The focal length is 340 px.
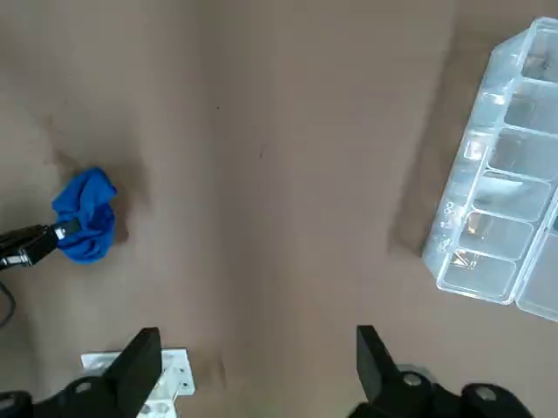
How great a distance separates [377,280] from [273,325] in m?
0.21

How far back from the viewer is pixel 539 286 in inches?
19.09

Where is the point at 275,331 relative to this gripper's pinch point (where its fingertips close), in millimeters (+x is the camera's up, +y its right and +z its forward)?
(-170, 1, 471)

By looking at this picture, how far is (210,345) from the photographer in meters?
0.65

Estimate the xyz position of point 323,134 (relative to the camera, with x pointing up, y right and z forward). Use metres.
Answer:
(0.120, 0.069, 0.530)

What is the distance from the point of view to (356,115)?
0.52m

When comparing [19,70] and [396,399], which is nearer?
[396,399]

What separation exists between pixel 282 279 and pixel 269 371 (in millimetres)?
196

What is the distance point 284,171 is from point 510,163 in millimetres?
344

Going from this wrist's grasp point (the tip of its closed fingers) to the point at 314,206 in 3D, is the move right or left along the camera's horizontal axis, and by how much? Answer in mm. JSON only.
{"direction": "right", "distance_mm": 65}

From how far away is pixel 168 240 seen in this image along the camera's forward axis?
0.60 m

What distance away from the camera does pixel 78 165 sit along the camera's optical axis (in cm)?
58.0

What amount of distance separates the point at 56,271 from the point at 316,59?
602 mm

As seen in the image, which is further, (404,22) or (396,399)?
(404,22)

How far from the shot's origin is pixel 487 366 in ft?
1.99

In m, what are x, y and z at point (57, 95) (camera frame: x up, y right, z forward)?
(0.190, -0.366, 0.551)

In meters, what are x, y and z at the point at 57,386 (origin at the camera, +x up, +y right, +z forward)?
(-0.369, -0.468, 0.703)

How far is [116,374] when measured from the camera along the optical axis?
10.7cm

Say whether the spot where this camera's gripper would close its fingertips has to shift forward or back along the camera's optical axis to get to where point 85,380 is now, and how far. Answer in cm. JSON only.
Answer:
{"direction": "back", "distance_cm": 5.8}

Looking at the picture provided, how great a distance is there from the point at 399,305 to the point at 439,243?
14.9 cm

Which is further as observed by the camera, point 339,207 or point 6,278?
point 6,278

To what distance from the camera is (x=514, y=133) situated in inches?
18.69

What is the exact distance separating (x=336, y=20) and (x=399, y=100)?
0.15 metres

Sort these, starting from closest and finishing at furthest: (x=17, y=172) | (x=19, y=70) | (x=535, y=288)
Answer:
(x=535, y=288), (x=19, y=70), (x=17, y=172)

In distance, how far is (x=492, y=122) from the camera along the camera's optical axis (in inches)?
17.01

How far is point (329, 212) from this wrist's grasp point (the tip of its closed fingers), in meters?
0.42

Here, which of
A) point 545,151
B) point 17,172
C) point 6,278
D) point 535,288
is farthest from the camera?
point 6,278
